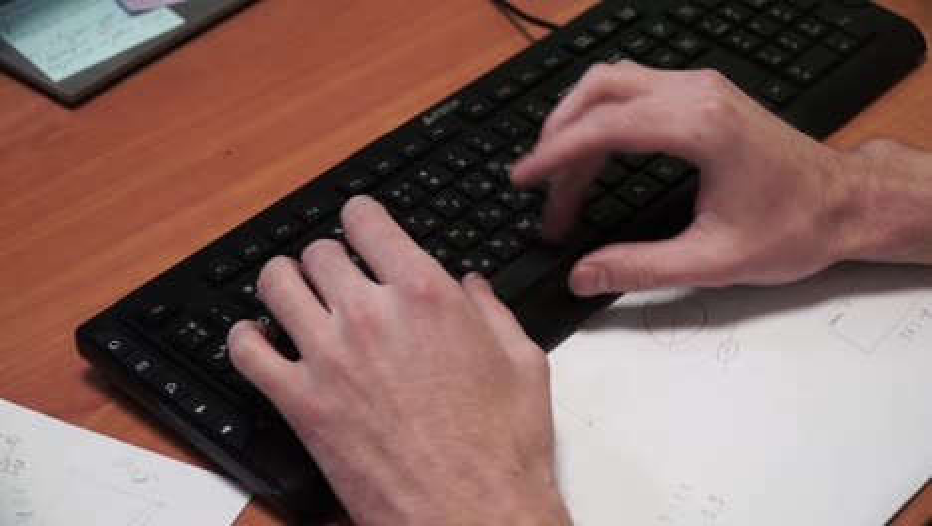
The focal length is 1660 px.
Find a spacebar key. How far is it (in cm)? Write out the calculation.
Position in the image: (536, 267)
Opposite edges: (496, 289), (588, 238)
Size in the image = sqrt((588 - 496)^2 + (289 - 238)^2) = 105 px
Real size: about 6.5 cm
Depth = focal length * real size / size in the image = 1660 * 6.5 / 105 = 102.8 cm
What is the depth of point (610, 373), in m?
0.989
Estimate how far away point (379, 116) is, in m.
1.167
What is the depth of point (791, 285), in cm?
104.1
